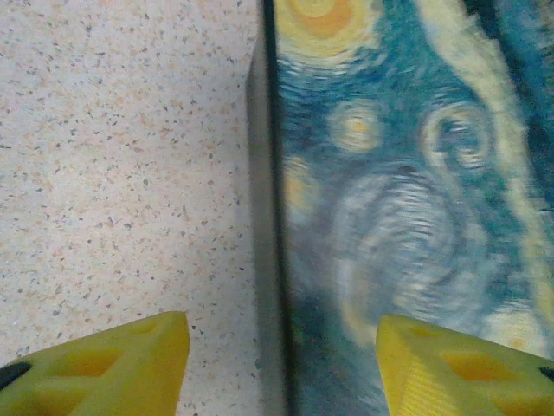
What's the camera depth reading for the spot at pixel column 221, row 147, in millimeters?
201 mm.

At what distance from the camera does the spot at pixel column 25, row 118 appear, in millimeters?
182 mm.

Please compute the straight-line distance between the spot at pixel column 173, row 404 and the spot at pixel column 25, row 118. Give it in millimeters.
178 mm.

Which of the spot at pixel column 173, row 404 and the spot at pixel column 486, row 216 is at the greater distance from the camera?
The spot at pixel column 486, row 216.

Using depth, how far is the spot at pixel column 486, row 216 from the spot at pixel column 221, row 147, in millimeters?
141 mm.

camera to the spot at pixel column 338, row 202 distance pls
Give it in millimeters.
122 mm.

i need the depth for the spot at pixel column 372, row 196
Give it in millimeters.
124 mm.

